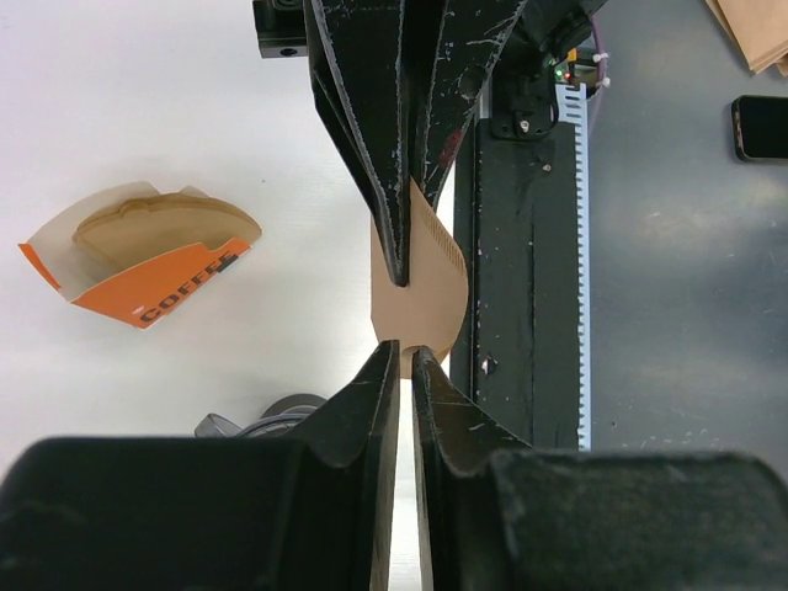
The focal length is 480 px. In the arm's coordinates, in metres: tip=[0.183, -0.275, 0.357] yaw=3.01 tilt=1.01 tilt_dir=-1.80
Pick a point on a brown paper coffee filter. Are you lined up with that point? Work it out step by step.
Brown paper coffee filter: pixel (124, 234)
Going straight down, the gripper lands at: (358, 361)
Error right in the image ≈ -0.192 m
Error up in the image ≈ 0.101 m
Image right, in the arm's axes = (cos(yaw), sin(yaw)) = (cos(3.01), sin(3.01)) = (-0.991, 0.131)
Image up, in the arm's axes = (-sin(yaw), cos(yaw)) = (-0.131, -0.991)
Move = error right · image right + error up · image up = -0.192 · (-0.991, 0.131) + 0.101 · (-0.131, -0.991) = (0.177, -0.125) m
Goal = tip + move = (0.183, -0.275) + (0.177, -0.125) = (0.360, -0.400) m
Distance to move = √(0.177² + (-0.125)²) = 0.217 m
Lined up (within 0.02 m)? 0.217 ≥ 0.02, so no
